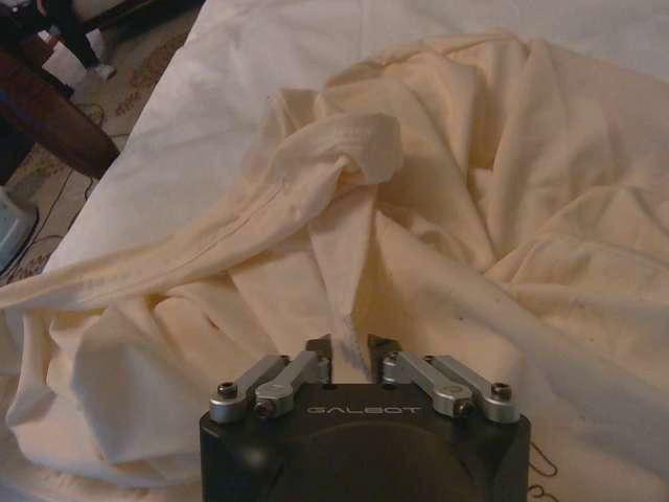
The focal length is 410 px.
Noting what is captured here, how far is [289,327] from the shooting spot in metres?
0.30

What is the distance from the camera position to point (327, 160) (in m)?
0.29

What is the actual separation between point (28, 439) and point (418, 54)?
49.1 cm

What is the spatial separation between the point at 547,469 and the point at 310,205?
0.21 m

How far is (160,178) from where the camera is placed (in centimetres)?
53.4

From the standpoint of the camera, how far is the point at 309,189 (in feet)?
0.99

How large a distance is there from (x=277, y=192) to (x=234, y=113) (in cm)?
27.9

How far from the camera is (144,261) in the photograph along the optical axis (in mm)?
377

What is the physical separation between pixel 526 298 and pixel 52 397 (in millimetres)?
365

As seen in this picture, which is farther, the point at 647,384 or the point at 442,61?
the point at 442,61

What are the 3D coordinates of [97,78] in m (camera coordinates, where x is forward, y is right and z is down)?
(3.083, -1.767, -1.333)

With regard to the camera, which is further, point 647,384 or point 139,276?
point 139,276

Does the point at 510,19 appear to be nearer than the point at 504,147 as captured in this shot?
No

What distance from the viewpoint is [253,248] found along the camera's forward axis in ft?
1.10

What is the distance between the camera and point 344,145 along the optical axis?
27.8 centimetres

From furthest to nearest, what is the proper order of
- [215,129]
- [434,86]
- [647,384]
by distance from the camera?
[215,129] > [434,86] > [647,384]

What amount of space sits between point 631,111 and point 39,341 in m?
0.51

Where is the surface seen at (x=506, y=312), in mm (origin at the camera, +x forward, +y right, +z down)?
(208, 90, 30)

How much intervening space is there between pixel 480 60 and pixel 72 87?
12.411ft

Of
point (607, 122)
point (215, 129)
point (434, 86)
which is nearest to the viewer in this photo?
point (607, 122)

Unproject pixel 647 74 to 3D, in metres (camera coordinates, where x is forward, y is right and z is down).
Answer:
(0.306, 0.240, -0.136)

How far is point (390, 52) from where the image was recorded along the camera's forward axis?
1.483 ft

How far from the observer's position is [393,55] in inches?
17.45
